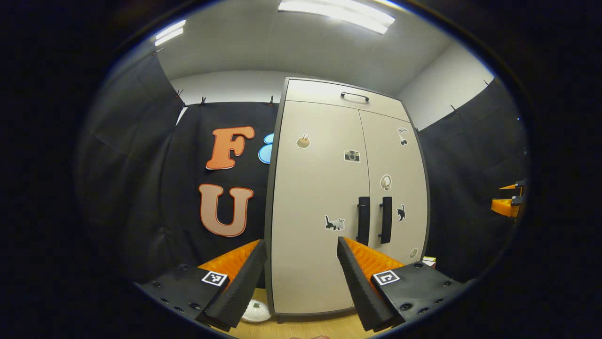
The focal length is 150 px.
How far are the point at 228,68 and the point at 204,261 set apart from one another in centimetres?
270.3

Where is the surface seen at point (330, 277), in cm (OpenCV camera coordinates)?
(8.0, 32.1, 30.4)

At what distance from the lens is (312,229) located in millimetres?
341

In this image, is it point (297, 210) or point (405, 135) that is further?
point (405, 135)

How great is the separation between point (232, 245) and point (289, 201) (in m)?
0.598

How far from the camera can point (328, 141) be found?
1.352 ft

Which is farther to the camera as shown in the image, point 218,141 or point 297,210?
point 218,141

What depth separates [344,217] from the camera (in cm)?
35.4

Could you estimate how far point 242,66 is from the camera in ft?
5.330

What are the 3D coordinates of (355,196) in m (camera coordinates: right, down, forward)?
(0.143, 0.073, 0.371)

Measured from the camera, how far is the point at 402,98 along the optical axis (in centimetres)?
174.3

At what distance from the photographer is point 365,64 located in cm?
149.6

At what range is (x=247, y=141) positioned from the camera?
81.8cm

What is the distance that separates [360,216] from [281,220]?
0.187 m

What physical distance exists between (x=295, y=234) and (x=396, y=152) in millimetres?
423

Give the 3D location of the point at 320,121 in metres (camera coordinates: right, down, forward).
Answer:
(0.063, -0.174, 0.433)

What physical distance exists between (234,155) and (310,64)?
194.3 centimetres

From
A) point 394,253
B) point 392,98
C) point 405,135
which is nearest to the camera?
point 394,253

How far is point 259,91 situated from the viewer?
5.284 feet

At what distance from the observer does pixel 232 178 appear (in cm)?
74.0

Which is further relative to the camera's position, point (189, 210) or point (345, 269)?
point (189, 210)

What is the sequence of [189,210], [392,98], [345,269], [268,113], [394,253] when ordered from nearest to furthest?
[345,269]
[394,253]
[392,98]
[189,210]
[268,113]

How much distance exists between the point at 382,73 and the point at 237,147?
238.0cm
